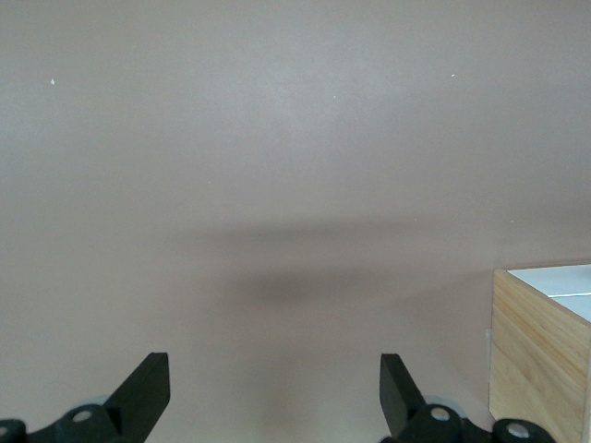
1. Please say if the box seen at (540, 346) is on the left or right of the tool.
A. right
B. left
A
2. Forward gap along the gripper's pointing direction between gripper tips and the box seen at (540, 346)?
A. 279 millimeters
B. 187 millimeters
A
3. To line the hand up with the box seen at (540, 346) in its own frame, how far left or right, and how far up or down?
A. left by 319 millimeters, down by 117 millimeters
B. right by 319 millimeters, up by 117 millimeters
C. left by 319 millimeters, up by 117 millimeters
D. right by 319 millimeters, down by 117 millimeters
D
